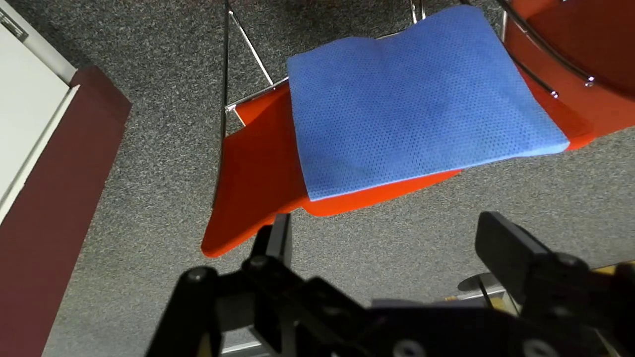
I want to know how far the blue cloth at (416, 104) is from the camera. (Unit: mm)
342 millimetres

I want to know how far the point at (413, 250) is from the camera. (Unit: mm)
2133 millimetres

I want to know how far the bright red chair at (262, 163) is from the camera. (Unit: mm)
471 millimetres

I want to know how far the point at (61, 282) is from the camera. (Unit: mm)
698 millimetres

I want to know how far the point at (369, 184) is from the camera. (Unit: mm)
333 millimetres

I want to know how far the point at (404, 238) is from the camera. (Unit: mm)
2007 millimetres

